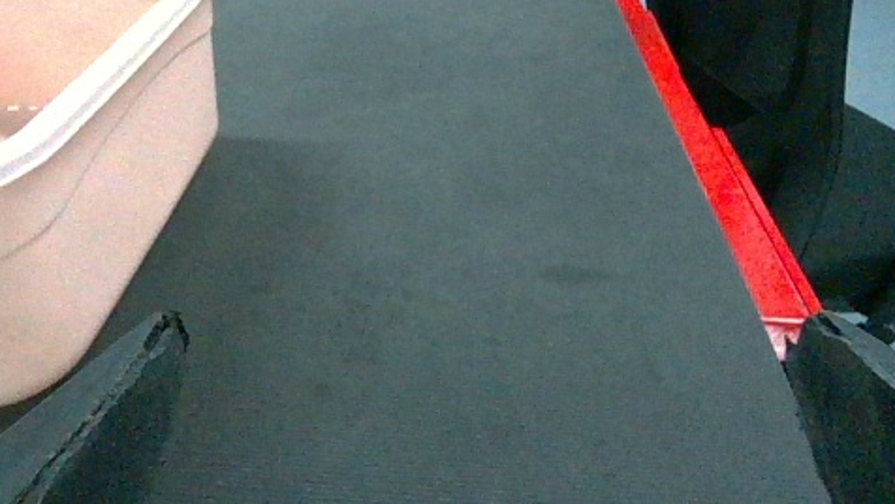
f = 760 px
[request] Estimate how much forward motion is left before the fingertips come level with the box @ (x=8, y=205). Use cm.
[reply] Projected onto the approach axis, the distance from the fingertips to the box @ (x=8, y=205) comes to 16.1 cm.
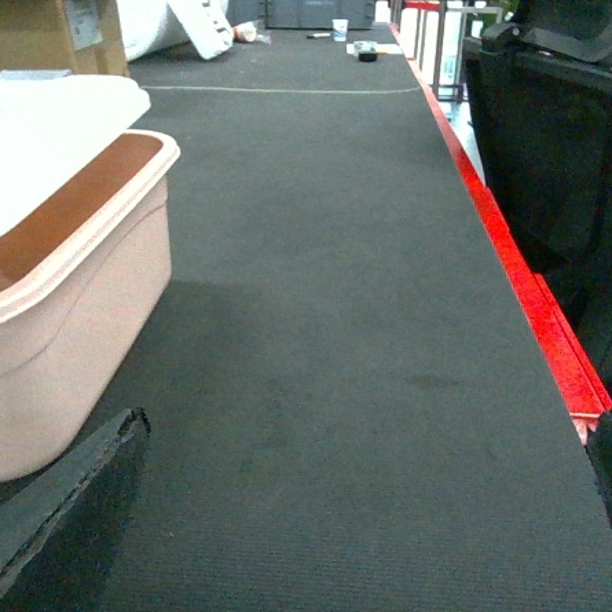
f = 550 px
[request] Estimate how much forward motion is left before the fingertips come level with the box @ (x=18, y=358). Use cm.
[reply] Projected onto the approach axis, the distance from the fingertips to the box @ (x=18, y=358) comes to 16.0 cm.
